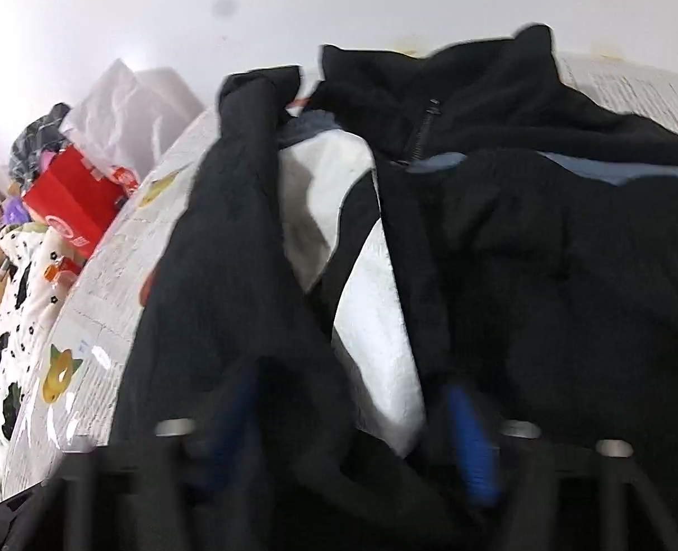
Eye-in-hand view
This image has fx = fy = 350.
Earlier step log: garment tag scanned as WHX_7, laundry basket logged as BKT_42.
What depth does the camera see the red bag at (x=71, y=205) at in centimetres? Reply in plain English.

I'd say 56.3 centimetres.

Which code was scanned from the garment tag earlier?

The garment tag was scanned as WHX_7.

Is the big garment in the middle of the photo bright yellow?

No, it's mostly black.

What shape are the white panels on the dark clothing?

They are long, curved panels that narrow toward a point.

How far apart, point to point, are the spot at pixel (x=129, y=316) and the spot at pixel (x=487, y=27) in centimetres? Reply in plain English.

It's about 46.1 centimetres.

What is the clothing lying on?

It is lying on a whitish surface with a printed pattern, next to a pale wall.

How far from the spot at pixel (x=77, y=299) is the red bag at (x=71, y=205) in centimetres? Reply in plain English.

37.6 centimetres or so.

